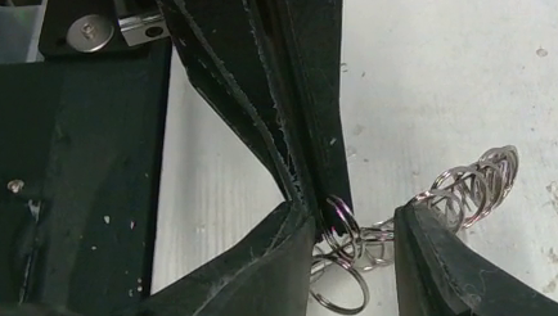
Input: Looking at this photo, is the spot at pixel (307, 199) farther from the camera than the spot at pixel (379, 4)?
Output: Nope
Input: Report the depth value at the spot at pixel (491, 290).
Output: Measured from the camera, the spot at pixel (491, 290) is 0.082 metres away.
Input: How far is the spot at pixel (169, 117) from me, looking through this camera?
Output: The spot at pixel (169, 117) is at a depth of 0.353 metres.
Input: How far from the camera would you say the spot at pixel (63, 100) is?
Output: The z-distance from the camera to the spot at pixel (63, 100) is 0.364 metres.
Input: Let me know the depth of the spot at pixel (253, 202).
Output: Relative to the camera, the spot at pixel (253, 202) sits at a depth of 0.321 metres.
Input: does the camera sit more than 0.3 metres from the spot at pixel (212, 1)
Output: Nope
